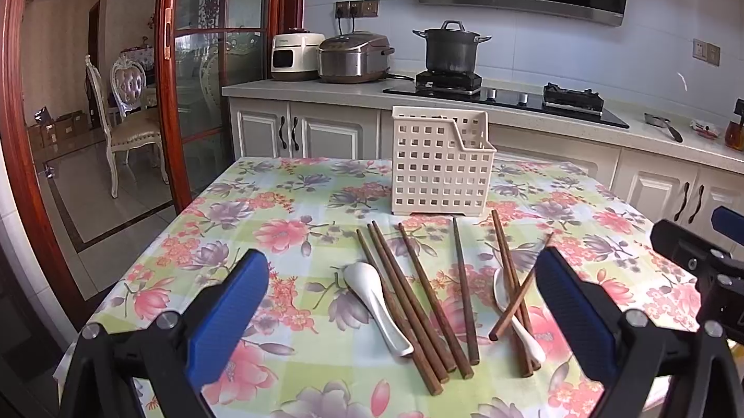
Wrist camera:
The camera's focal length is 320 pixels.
Input: What does the basket at (x=443, y=158) measure across? [centimetres]
Output: To fit around the basket at (x=443, y=158), the fingers should spread 14.1 cm.
Input: Determine the distance from the basket at (x=443, y=158) to the black pot at (x=451, y=49). [centimetres]
Output: The distance from the basket at (x=443, y=158) to the black pot at (x=451, y=49) is 75.3 cm.
